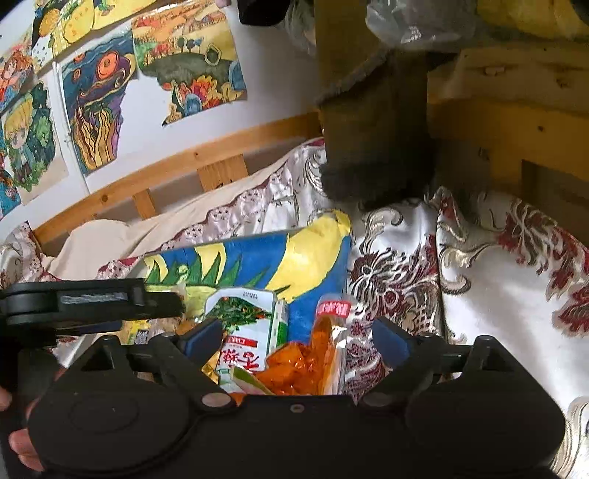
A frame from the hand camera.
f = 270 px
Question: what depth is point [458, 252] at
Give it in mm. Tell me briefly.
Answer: Seen from the camera, point [458, 252] lies at a depth of 198 millimeters.

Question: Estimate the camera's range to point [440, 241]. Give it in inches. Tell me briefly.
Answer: Point [440, 241] lies at roughly 8.4 inches from the camera.

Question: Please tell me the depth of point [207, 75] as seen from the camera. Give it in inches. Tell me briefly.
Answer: Point [207, 75] sits 22.8 inches from the camera.

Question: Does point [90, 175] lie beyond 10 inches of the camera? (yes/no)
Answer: yes

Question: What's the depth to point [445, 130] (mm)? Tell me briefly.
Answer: The camera sees point [445, 130] at a depth of 284 millimeters.

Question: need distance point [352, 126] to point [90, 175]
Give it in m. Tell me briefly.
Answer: The 3D distance between point [352, 126] and point [90, 175] comes to 0.747 meters.

